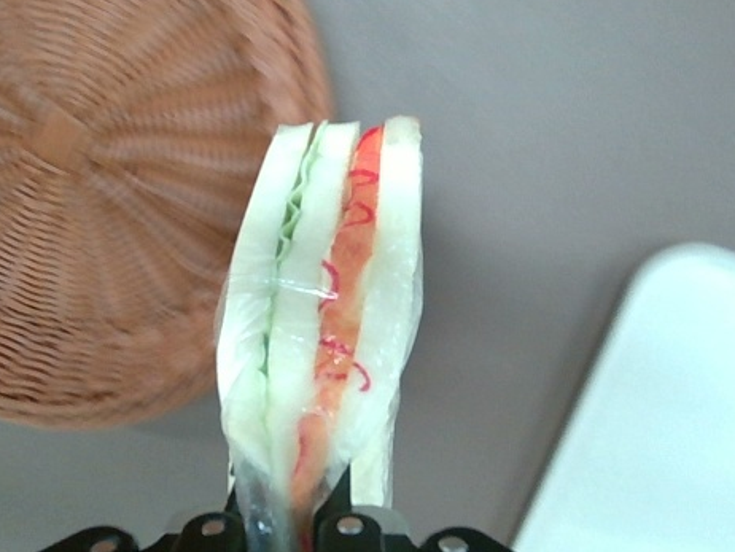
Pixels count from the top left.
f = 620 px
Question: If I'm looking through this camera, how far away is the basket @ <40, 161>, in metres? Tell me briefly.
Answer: In this image, the depth of the basket @ <40, 161> is roughly 0.326 metres.

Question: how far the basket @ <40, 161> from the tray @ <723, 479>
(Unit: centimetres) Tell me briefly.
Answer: distance from the basket @ <40, 161> to the tray @ <723, 479> is roughly 42.6 centimetres

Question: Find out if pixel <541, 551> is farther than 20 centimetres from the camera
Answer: Yes

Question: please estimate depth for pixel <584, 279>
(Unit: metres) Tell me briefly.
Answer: Measured from the camera, pixel <584, 279> is 0.341 metres away.

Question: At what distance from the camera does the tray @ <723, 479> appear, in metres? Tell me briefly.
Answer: The tray @ <723, 479> appears at a camera distance of 0.364 metres.

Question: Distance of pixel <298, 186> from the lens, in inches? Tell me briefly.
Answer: Seen from the camera, pixel <298, 186> lies at a depth of 7.0 inches.

